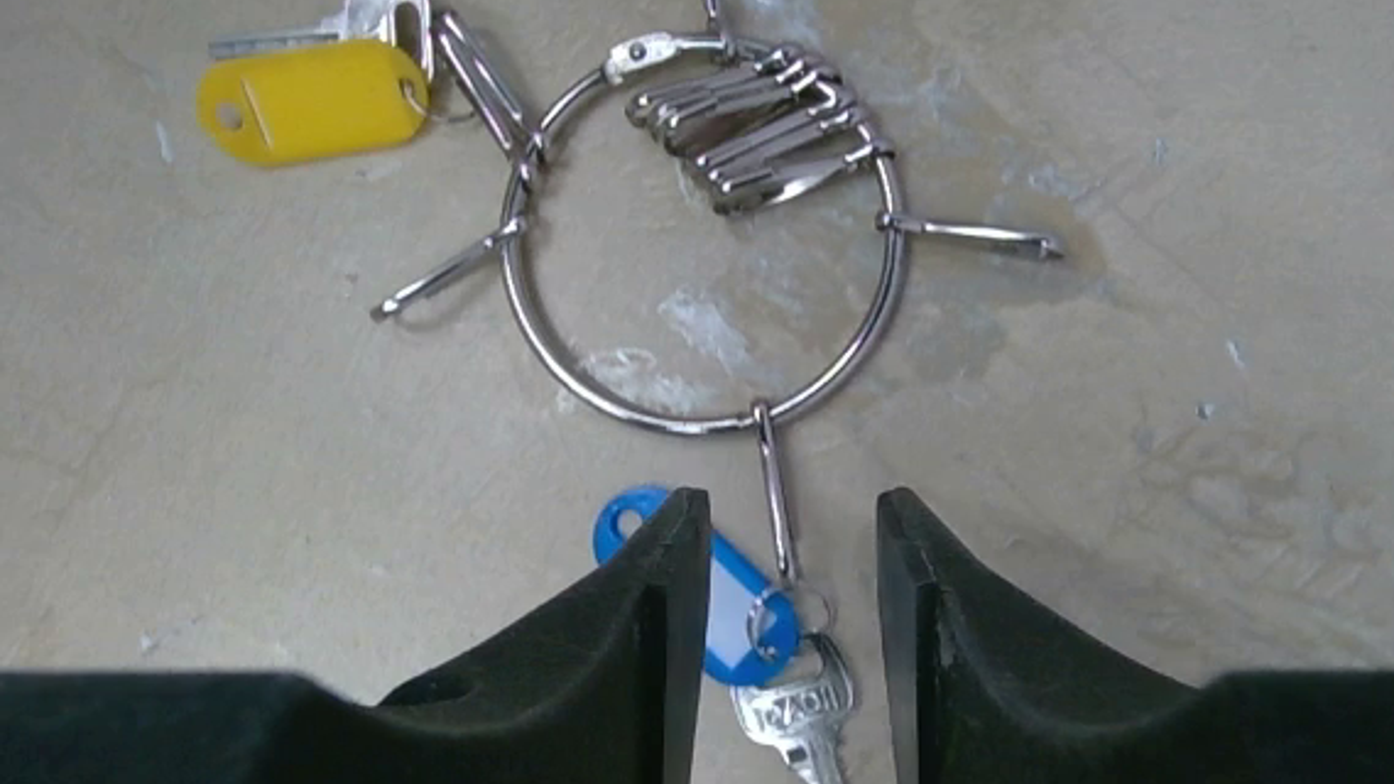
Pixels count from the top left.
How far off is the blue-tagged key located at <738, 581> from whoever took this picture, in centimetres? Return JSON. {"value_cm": 19.5}
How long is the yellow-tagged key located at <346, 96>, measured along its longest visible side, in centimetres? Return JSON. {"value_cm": 4.9}
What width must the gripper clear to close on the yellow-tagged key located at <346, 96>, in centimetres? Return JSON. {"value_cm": 2.2}
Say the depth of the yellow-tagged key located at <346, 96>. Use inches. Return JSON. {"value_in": 7.9}
